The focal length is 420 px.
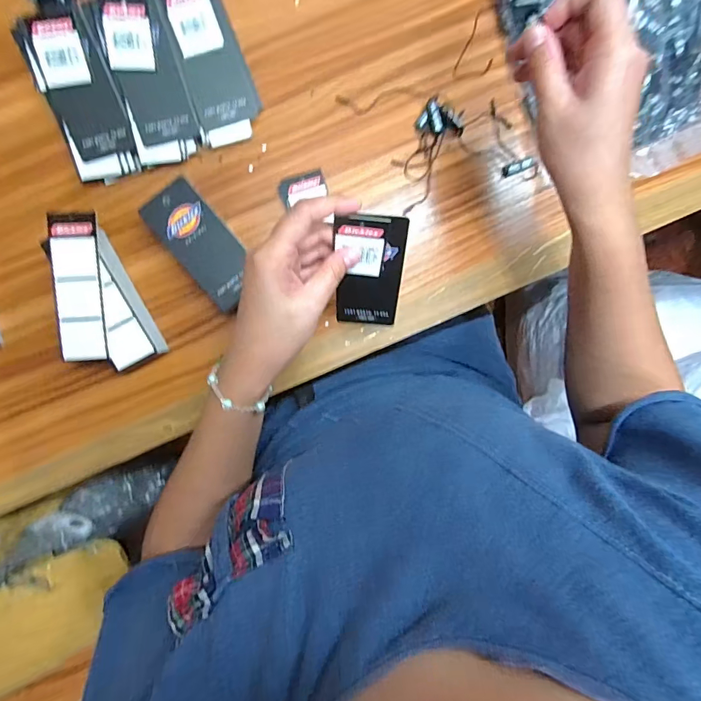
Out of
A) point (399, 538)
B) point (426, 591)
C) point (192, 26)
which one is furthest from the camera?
point (192, 26)

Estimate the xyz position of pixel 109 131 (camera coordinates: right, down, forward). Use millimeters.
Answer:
(-203, -185, 351)

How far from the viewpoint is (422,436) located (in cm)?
27.9

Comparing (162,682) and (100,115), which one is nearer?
(162,682)

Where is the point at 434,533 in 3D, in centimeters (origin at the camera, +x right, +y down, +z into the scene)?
(4.5, 9.9, 22.6)

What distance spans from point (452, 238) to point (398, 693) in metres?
0.347

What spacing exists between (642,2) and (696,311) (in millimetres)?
732

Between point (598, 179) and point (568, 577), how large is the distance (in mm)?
229

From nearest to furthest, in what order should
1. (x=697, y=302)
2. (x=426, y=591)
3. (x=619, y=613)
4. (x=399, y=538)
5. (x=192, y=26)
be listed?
(x=619, y=613) < (x=426, y=591) < (x=399, y=538) < (x=192, y=26) < (x=697, y=302)

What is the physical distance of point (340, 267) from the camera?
0.952ft

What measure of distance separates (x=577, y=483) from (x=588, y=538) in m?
0.033

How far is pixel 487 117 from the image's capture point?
1.280 ft

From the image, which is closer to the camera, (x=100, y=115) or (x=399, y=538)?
(x=399, y=538)

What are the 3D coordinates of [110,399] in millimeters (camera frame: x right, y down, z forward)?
(-222, 45, 386)

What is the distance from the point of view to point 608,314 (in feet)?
1.012

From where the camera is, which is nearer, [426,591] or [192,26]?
[426,591]

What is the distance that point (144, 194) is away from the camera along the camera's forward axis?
0.373 m

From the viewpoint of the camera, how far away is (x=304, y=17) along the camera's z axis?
37.3 cm

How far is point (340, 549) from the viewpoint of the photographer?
230mm

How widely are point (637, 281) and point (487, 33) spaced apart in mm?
266

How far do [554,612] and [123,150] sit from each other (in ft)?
1.436

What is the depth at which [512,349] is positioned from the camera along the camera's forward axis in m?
1.272

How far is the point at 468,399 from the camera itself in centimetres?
32.7
